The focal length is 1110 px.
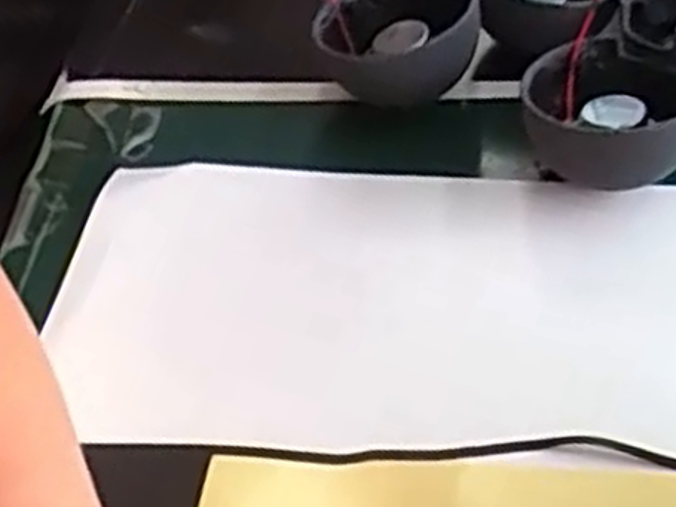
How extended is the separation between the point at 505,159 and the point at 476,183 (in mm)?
27

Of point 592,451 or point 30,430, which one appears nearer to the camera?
point 30,430

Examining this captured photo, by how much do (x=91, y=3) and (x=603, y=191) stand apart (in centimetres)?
37.9

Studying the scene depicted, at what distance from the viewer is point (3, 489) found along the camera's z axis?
0.249 m

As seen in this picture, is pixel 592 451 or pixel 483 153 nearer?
pixel 592 451

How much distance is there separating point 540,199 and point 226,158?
0.376 ft

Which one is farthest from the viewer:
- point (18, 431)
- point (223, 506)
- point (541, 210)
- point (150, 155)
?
point (150, 155)

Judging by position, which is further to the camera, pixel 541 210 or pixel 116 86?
pixel 116 86

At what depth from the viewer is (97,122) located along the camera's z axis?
1.437ft

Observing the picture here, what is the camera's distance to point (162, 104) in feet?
1.445

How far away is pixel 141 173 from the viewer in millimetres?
407

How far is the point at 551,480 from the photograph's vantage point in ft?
0.987

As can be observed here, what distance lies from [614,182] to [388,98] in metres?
0.091

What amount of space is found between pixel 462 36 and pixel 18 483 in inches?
8.93

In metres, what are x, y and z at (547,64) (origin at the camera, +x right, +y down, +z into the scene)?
(0.072, -0.065, 0.385)

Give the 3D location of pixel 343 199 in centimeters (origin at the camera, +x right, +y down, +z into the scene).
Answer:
(0.2, -1.9, 39.5)

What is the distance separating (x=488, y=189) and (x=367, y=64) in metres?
0.063

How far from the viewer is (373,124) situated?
42.0cm

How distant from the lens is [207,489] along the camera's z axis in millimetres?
306

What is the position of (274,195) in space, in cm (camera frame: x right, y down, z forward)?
(-2.2, -2.0, 39.6)

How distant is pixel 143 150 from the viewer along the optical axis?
419 mm

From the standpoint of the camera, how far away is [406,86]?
40.6 cm

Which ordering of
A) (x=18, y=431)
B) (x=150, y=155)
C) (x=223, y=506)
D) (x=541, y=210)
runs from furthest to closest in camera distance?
(x=150, y=155), (x=541, y=210), (x=223, y=506), (x=18, y=431)
